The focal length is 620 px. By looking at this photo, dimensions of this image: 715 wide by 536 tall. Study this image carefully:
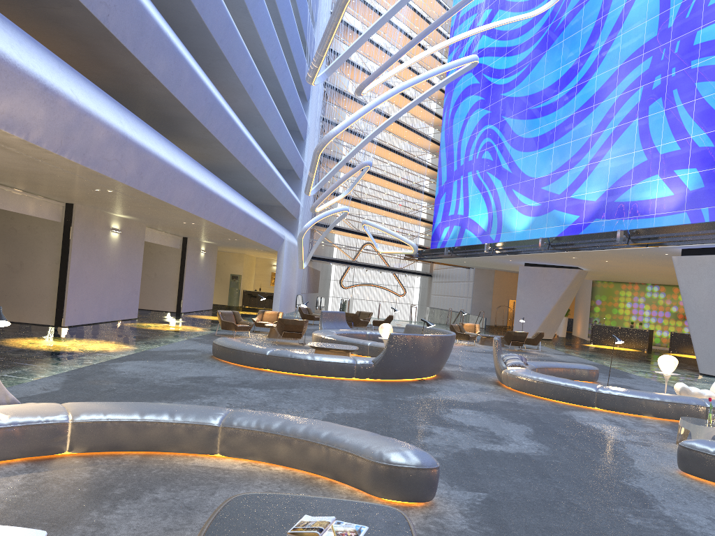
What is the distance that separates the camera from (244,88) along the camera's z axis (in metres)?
22.1

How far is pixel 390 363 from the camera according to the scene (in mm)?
12184

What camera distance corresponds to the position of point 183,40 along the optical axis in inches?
776

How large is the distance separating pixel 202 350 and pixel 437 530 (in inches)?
431

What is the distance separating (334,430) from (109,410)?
215 cm

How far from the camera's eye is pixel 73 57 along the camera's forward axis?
14.9 m

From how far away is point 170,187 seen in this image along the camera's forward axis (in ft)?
48.0

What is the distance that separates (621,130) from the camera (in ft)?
81.4

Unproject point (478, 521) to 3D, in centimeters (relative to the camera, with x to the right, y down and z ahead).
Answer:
(97, 187, 496)

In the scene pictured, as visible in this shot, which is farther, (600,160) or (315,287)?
(315,287)

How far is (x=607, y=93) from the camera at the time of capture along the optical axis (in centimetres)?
2586

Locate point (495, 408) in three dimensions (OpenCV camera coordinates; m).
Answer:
(2.30, 1.99, 10.33)

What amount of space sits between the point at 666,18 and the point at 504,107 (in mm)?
11869

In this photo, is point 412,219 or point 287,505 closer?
point 287,505

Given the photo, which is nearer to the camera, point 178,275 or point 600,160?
point 600,160

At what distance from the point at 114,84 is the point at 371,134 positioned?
1451cm

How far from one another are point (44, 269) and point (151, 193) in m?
5.47

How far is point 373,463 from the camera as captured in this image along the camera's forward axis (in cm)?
521

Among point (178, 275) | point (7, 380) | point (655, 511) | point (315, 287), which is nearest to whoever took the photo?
point (655, 511)

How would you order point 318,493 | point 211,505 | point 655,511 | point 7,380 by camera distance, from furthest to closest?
point 7,380 → point 655,511 → point 318,493 → point 211,505

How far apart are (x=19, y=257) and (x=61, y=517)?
15.0 m

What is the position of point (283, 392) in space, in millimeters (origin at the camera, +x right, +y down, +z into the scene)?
(-1193, 1675, 10018)

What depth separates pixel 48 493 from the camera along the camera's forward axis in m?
4.73
